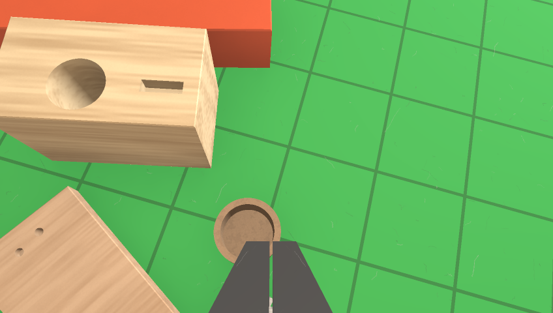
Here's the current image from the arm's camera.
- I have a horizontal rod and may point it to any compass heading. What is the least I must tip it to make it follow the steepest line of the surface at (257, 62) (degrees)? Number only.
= 90
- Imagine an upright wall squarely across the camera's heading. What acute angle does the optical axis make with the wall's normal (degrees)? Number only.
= 71
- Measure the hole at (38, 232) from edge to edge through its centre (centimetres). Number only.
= 0.5
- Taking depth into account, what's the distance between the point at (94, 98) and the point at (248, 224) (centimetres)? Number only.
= 11.0
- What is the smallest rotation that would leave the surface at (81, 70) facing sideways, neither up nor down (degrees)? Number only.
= 0
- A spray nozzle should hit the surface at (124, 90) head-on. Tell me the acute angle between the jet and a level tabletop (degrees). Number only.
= 90
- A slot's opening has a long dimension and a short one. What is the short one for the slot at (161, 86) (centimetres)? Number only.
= 0.6
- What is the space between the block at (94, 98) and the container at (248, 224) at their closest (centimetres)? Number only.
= 2.8
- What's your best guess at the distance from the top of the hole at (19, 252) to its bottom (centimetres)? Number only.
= 0.4
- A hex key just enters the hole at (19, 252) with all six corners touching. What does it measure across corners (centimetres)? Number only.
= 0.4
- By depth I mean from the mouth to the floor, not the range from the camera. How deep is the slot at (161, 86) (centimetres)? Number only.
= 0.8
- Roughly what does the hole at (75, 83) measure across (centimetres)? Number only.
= 2.6
